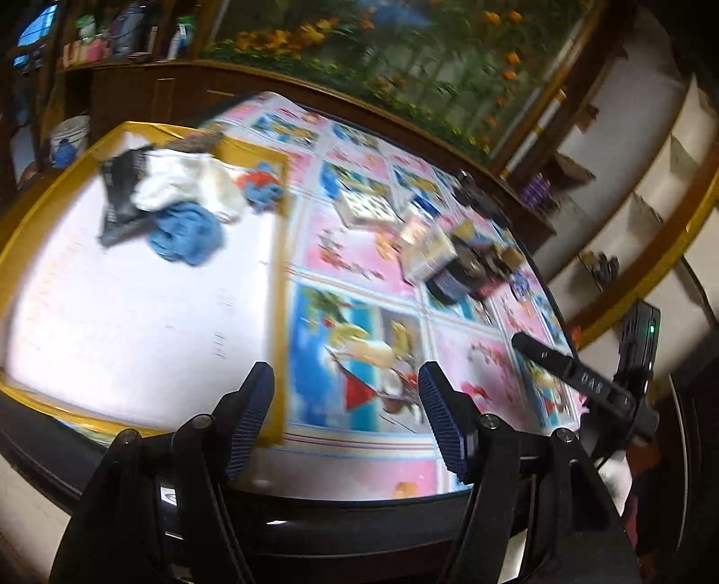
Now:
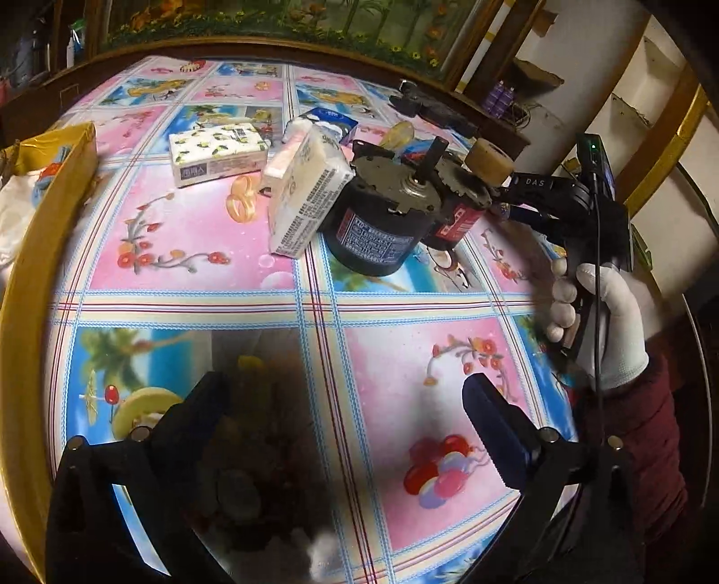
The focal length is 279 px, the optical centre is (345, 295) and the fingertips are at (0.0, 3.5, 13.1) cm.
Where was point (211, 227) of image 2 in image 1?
[370, 257]
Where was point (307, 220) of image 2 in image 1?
[429, 269]
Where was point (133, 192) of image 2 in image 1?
[315, 218]
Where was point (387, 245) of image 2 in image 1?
[459, 290]
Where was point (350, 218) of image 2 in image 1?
[445, 273]
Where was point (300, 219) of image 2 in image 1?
[427, 267]
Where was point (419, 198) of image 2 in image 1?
[478, 271]
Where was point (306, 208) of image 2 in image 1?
[432, 263]
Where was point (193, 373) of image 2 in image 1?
[372, 324]
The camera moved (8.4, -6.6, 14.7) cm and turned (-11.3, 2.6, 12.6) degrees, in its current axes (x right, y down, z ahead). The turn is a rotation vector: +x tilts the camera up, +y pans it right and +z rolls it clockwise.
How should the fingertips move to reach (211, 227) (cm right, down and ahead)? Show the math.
In image 1: (370, 257)
Lens distortion: too large to triangulate
Estimated depth ≈ 15.8 cm
Right of the camera ≈ -8.5 cm
Down from the camera ≈ -4.3 cm
From the fingertips = (right, down, depth) - fingertips = (-8.5, -4.3, 15.8) - (0.0, 3.5, 13.1) = (-8.5, -7.8, 2.7) cm
Would the fingertips close on that exact spot? no
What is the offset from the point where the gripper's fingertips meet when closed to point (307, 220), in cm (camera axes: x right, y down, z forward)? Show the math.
In image 1: (429, 269)
Lens distortion: small
Corrected for the turn = (429, 269) rotated by (11.3, -2.6, -12.6) degrees = (405, 196)
Parallax in x = 405 - 307 = 98 px
Pixels from centre = 405 - 345 = 60 px
Depth = (focal length × move right - pixels from centre × move ahead) / parallax = (279 × 8.4 - 60 × 14.7) / 98 = (2343.6 - 882) / 98 = 1461.6 / 98 = 14.9 cm
Right of the camera = (x - centre x) × depth / focal length = (307 - 345) × 14.9 / 279 = -2.0 cm
Down from the camera = (y - centre y) × depth / focal length = (220 - 295) × 14.9 / 279 = -4.0 cm
From the fingertips = (right, down, depth) - fingertips = (-2.0, -4.0, 14.9) - (0.0, 3.5, 13.1) = (-2.0, -7.5, 1.8) cm
Would the fingertips close on that exact spot? no
